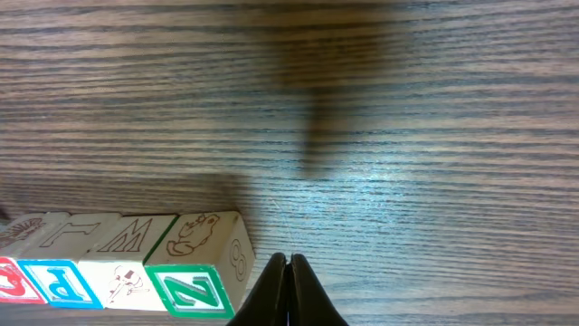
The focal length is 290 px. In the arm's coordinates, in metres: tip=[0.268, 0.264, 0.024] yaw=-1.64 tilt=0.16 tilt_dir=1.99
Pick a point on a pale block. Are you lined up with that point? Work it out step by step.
Pale block: pixel (49, 262)
Where the gripper would land: (297, 209)
Error right in the picture ≈ -0.097 m
Error up in the picture ≈ -0.016 m
Picture right, in the arm's axes = (cos(yaw), sin(yaw)) = (cos(-1.64), sin(-1.64)) = (-0.069, -0.998)
Picture up, in the arm's axes = (-sin(yaw), cos(yaw)) = (0.998, -0.069)
Move = error right · picture right + error up · picture up = -0.097 · (-0.069, -0.998) + (-0.016) · (0.998, -0.069) = (-0.009, 0.098) m
New position = tip + move = (0.268, 0.264) + (-0.009, 0.098) = (0.259, 0.362) m
Length of the move = √((-0.009)² + 0.098²) = 0.098 m
Lined up (within 0.02 m)? 0.098 ≥ 0.02, so no
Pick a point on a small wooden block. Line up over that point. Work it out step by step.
Small wooden block: pixel (200, 263)
Where the gripper would land: (297, 209)
Error right in the picture ≈ -0.032 m
Error up in the picture ≈ -0.006 m
Picture right, in the arm's axes = (cos(yaw), sin(yaw)) = (cos(-1.64), sin(-1.64)) = (-0.069, -0.998)
Picture up, in the arm's axes = (-sin(yaw), cos(yaw)) = (0.998, -0.069)
Move = error right · picture right + error up · picture up = -0.032 · (-0.069, -0.998) + (-0.006) · (0.998, -0.069) = (-0.004, 0.032) m
New position = tip + move = (0.268, 0.264) + (-0.004, 0.032) = (0.264, 0.296) m
Length of the move = √((-0.004)² + 0.032²) = 0.032 m
Lined up already (within 0.02 m)? 0.032 ≥ 0.02, so no
